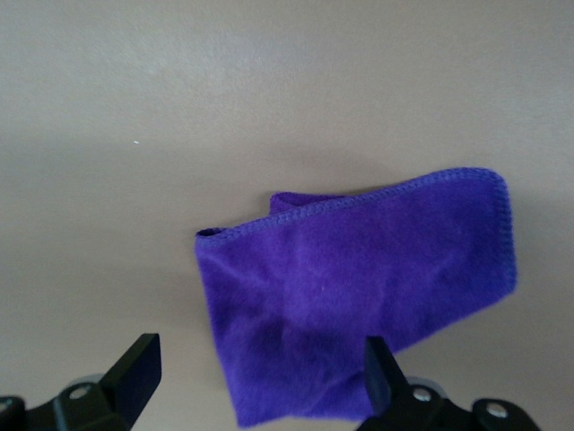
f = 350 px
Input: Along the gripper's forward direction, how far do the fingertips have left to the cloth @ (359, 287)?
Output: Close to 23 mm.
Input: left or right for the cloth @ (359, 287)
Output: Right.
